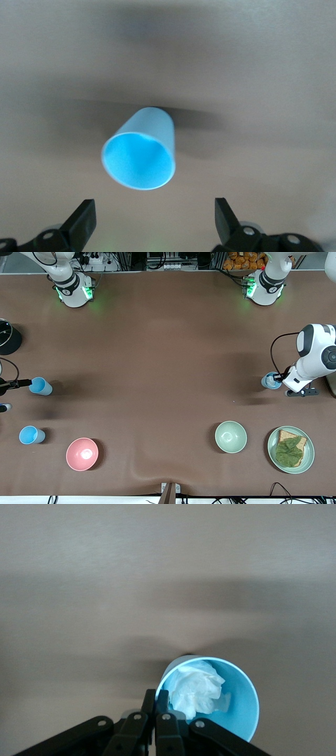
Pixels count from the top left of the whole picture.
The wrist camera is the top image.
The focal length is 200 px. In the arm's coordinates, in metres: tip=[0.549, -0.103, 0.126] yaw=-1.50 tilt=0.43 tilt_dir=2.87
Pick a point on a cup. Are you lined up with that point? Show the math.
Cup: pixel (141, 153)
Going straight down, the gripper lands at: (173, 126)
Error right in the picture ≈ -0.041 m
Error up in the picture ≈ -0.032 m
Picture right, in the arm's axes = (cos(yaw), sin(yaw)) = (cos(-1.50), sin(-1.50)) = (0.071, -0.997)
Picture up, in the arm's axes = (-sin(yaw), cos(yaw)) = (0.997, 0.071)
Move = error right × picture right + error up × picture up = -0.041 × (0.071, -0.997) + (-0.032) × (0.997, 0.071) = (-0.035, 0.039) m
Goal = tip + move = (0.549, -0.103) + (-0.035, 0.039) = (0.514, -0.064) m
Distance to move = √((-0.035)² + 0.039²) = 0.052 m
Lined up (within 0.02 m)? 0.052 ≥ 0.02, so no
